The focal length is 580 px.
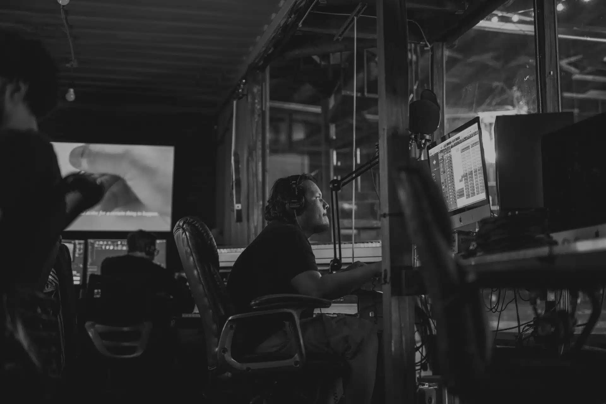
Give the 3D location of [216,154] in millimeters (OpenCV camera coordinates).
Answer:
(-1121, -619, 7512)

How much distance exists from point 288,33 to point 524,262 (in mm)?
3905

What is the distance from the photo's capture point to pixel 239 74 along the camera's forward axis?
611 cm

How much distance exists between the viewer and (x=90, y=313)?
4.28 meters

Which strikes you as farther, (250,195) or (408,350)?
(250,195)

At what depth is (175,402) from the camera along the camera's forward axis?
4629 mm

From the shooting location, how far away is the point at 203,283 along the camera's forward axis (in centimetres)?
236

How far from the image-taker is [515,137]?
8.05 feet

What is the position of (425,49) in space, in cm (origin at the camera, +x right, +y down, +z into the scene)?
(99, -124, 470)

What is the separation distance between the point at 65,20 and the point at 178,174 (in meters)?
2.83

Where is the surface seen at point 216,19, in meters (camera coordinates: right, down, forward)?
(-0.75, -1.57, 5.00)

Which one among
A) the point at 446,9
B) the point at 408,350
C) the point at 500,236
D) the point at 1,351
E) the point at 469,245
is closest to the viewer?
the point at 1,351

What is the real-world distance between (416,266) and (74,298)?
1617mm

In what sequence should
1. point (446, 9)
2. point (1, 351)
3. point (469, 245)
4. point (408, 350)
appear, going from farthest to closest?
point (446, 9) > point (469, 245) > point (408, 350) > point (1, 351)

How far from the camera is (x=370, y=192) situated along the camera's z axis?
7.66 meters

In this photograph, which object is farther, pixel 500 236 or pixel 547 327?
pixel 547 327

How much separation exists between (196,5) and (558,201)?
3.57 m

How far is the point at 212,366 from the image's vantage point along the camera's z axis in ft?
7.89

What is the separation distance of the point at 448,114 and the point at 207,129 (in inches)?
154

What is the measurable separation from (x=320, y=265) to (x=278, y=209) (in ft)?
3.89

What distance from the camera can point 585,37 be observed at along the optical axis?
11.8 feet

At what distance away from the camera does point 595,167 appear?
6.11ft

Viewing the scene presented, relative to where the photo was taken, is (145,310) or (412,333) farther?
(145,310)
